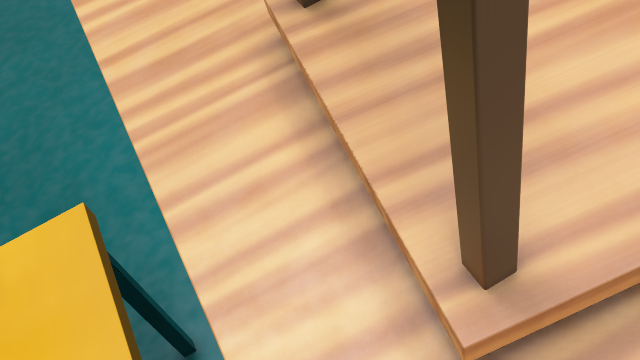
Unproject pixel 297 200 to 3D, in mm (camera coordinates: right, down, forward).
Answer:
(-19, 17, 514)

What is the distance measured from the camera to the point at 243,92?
0.614 meters

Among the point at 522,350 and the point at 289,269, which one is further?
the point at 289,269

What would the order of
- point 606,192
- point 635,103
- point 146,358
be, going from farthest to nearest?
point 146,358, point 635,103, point 606,192

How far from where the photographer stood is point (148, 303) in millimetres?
1148

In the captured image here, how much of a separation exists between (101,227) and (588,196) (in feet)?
4.705

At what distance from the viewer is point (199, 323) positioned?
1.368 metres

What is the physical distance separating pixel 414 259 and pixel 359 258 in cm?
7.5

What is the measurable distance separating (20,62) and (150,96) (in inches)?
71.56

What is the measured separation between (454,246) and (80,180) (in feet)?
5.087

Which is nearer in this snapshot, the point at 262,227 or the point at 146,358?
the point at 262,227

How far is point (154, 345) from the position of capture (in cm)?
136.0

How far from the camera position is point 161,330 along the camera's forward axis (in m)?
1.221

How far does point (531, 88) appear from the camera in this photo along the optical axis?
1.524 feet

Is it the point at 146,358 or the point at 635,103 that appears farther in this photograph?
the point at 146,358

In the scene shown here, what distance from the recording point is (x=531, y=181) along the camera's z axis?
414 mm

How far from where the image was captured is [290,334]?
44.1 cm

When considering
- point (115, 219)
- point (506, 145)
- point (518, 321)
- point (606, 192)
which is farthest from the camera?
point (115, 219)

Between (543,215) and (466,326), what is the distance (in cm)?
9.3

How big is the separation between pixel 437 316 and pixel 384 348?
0.141 feet

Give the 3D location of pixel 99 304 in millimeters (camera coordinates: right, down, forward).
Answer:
(-309, 174, 855)

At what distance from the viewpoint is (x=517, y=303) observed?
0.364m

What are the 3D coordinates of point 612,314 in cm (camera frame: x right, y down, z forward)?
(19.0, 8.7, 39.7)
